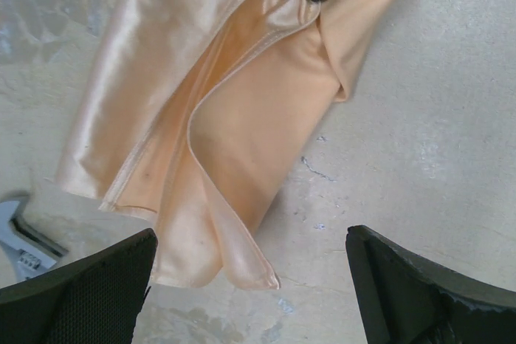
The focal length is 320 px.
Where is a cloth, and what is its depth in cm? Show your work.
Position in the image: (221, 74)
Edge pixels: (92, 70), (300, 151)
Apparent size = sqrt((300 - 92)^2 + (151 - 70)^2) = 223 px
Physical size ≈ 15.8 cm
Distance = focal length * physical size / apparent size = 320 * 15.8 / 223 = 22.7 cm
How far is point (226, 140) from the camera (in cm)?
21.6
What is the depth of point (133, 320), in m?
0.124
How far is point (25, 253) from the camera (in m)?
0.274
